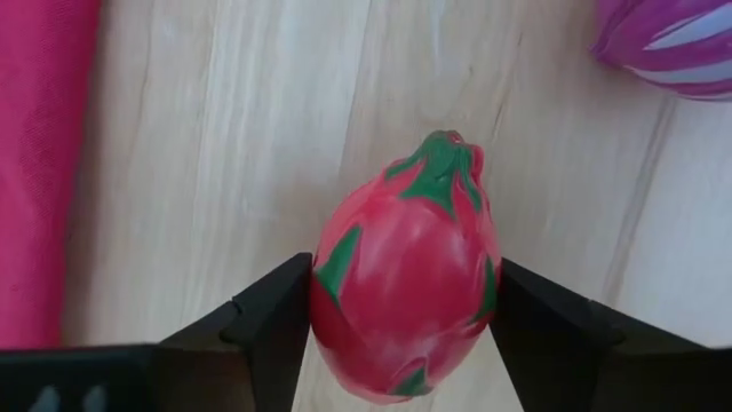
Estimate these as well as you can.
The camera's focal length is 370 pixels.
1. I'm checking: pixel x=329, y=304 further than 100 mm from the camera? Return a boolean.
False
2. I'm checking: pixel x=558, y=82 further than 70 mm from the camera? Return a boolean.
True
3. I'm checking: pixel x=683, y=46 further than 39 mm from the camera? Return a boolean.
True
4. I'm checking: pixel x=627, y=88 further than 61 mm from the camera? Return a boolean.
True
